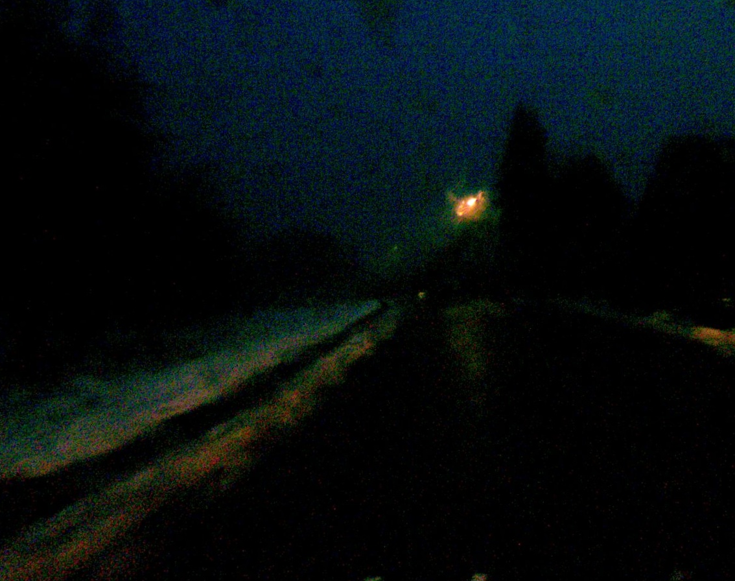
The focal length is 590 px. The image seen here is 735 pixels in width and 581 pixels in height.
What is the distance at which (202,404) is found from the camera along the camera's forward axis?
829 centimetres

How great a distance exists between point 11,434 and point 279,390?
3.14 metres

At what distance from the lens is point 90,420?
25.5 feet

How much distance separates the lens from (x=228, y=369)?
10656 mm

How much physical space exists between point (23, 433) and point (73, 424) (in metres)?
0.53

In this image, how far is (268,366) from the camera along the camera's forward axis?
10.7m

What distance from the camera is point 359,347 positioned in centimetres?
1318

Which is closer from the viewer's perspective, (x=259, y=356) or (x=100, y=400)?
(x=100, y=400)

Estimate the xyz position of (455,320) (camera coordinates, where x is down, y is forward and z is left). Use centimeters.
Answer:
(113, 2168, -339)

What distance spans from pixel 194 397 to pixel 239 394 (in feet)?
2.31

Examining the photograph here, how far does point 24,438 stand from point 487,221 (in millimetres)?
66818

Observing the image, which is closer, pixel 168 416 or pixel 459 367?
pixel 168 416

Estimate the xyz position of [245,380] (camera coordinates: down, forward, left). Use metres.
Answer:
(1.37, 9.62, 1.74)

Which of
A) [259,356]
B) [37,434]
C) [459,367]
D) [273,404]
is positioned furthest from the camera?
[259,356]

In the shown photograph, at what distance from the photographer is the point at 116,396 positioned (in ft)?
30.3

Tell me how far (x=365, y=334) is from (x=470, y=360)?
16.8 feet

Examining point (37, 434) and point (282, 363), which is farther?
point (282, 363)

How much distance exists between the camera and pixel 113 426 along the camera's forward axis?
741 centimetres

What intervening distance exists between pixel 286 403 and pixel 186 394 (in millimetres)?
1939

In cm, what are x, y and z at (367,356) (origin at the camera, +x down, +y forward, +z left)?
(133, 1217, -10)

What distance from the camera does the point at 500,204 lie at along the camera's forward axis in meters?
48.6

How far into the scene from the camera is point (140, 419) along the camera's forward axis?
7.77 m

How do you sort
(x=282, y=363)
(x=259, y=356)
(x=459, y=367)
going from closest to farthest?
(x=459, y=367)
(x=282, y=363)
(x=259, y=356)
